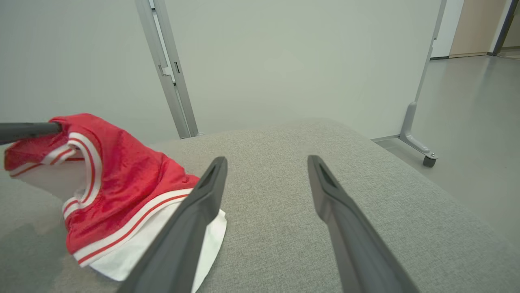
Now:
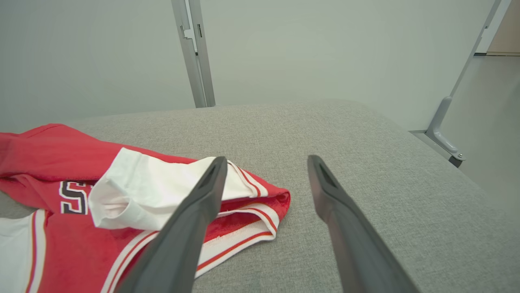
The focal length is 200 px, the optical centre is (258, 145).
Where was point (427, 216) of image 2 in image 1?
[383, 216]
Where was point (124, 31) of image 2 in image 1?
[105, 74]
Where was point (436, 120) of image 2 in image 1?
[406, 125]
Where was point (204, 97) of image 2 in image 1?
[188, 128]
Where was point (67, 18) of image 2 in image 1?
[49, 67]
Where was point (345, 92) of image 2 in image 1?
[319, 109]
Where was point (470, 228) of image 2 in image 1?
[421, 222]
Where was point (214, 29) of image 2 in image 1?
[190, 65]
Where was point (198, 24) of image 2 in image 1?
[175, 62]
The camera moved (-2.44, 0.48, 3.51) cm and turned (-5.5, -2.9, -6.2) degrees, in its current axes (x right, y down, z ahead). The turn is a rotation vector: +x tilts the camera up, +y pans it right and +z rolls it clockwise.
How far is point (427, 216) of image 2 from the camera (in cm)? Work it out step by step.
Match in image 1: (383, 216)
Lens distortion: too large to triangulate
Estimated depth ≈ 20.9 cm
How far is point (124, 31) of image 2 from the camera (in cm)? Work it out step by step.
Match in image 1: (105, 74)
Lens distortion: small
Without the rotation = (105, 74) rotated by (5.5, 2.9, 6.2) degrees = (124, 39)
Shift in y = 39 - 31 = 8 px, too small to triangulate
Estimated depth ≈ 57.7 cm
